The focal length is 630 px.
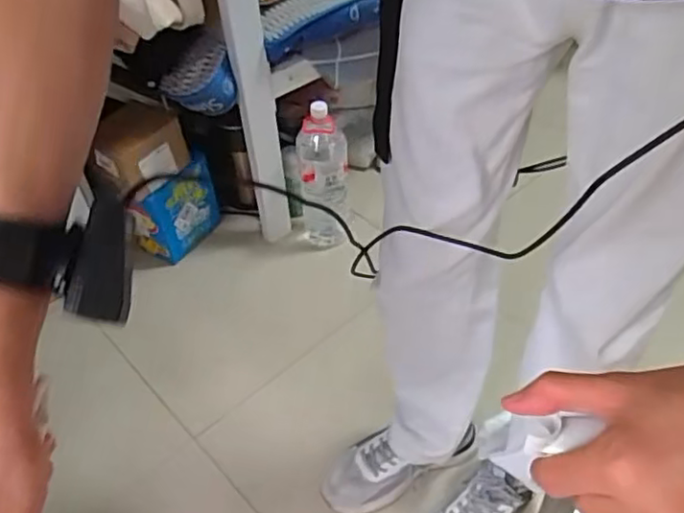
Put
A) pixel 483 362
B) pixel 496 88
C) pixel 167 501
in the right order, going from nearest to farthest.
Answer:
pixel 496 88 < pixel 483 362 < pixel 167 501

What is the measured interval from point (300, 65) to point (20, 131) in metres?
0.936

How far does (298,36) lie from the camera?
1.167 metres

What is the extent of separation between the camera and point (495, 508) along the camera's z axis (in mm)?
890

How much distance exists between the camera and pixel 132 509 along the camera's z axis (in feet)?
3.335

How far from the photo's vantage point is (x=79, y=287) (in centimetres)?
34.9

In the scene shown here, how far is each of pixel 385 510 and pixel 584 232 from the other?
604mm

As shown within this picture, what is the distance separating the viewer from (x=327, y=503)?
1019 mm

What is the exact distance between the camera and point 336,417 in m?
1.132

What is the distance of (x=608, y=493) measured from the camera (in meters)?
0.272

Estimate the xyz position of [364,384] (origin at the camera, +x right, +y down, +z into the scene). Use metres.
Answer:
(0.041, 0.237, 1.166)

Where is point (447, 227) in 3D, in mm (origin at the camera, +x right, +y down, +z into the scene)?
(106, -28, 635)

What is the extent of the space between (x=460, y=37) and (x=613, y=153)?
0.165 metres

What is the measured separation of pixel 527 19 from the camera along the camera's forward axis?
1.644ft

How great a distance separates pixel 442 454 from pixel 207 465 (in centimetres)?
41.5

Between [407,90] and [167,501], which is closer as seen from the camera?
[407,90]

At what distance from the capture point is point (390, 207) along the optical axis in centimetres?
67.7

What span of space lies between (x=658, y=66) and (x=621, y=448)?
1.050 feet

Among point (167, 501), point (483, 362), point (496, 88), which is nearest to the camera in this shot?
point (496, 88)

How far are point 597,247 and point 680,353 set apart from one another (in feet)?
1.157

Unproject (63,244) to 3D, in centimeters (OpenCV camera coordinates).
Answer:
(-15.8, -0.7, 35.8)

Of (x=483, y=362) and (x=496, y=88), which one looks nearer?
(x=496, y=88)

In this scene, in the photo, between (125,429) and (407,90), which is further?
(125,429)
